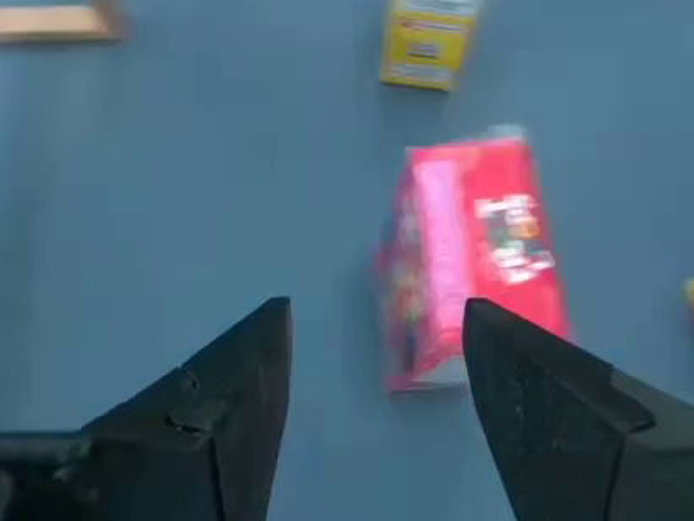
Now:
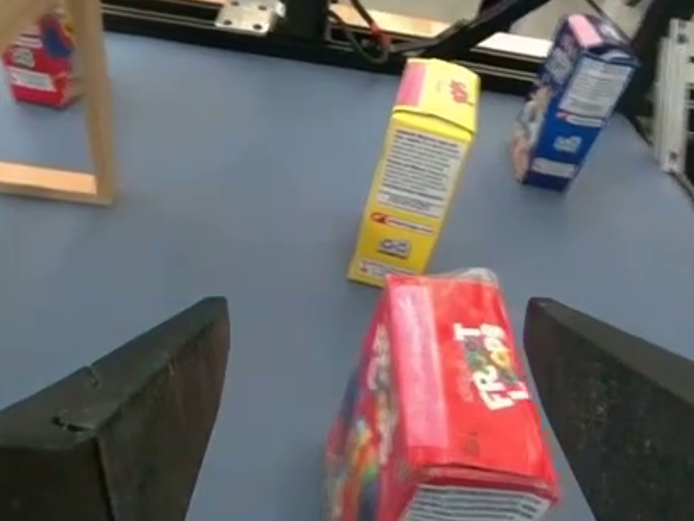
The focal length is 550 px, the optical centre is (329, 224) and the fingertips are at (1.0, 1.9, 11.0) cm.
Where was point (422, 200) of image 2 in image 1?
[449, 1]
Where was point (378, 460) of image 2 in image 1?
[416, 310]
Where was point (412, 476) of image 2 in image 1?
[441, 351]
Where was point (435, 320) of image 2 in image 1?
[459, 200]
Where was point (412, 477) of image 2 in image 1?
[441, 352]
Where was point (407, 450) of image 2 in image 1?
[436, 331]
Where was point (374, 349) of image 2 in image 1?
[406, 211]
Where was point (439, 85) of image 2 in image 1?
out of view
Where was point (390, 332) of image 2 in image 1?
[418, 208]
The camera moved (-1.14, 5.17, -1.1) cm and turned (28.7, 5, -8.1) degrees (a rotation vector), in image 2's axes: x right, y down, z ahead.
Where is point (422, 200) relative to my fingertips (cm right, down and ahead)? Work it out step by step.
Same point in image 1: (449, 1)
Lens distortion: small
Corrected for the turn = (449, 1) rotated by (-28.7, -5, 8.1) degrees = (402, 303)
Shift in y = 303 - 200 = 103 px
Pixels from centre = 303 - 224 = 79 px
Depth = (focal length * move down - pixels from centre * move ahead) / shift = (550 * 5.17 - 79 * (-1.1)) / 103 = (2843.5 - (-86.9)) / 103 = 2930.4 / 103 = 28.5 cm
Right of the camera = (x - centre x) * depth / focal length = (422 - 329) * 28.5 / 550 = 4.8 cm
Down from the camera = (y - centre y) * depth / focal length = (200 - 224) * 28.5 / 550 = -1.2 cm
Offset = (right, down, depth) - fingertips = (4.8, -1.2, 28.5) - (1.0, 1.9, 11.0) = (3.8, -3.1, 17.5) cm
Between the fingers? no
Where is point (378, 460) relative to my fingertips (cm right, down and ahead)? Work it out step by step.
Same point in image 1: (416, 310)
Lens distortion: small
Corrected for the turn = (416, 310) rotated by (-28.7, -5, 8.1) degrees = (343, 656)
Shift in y = 656 - 460 = 196 px
Pixels from centre = 656 - 224 = 432 px
Depth = (focal length * move down - pixels from centre * move ahead) / shift = (550 * 5.17 - 432 * (-1.1)) / 196 = (2843.5 - (-475.2)) / 196 = 3318.7 / 196 = 16.9 cm
Right of the camera = (x - centre x) * depth / focal length = (378 - 329) * 16.9 / 550 = 1.5 cm
Down from the camera = (y - centre y) * depth / focal length = (460 - 224) * 16.9 / 550 = 7.3 cm
Offset = (right, down, depth) - fingertips = (1.5, 7.3, 16.9) - (1.0, 1.9, 11.0) = (0.5, 5.4, 5.9) cm
Between the fingers? no
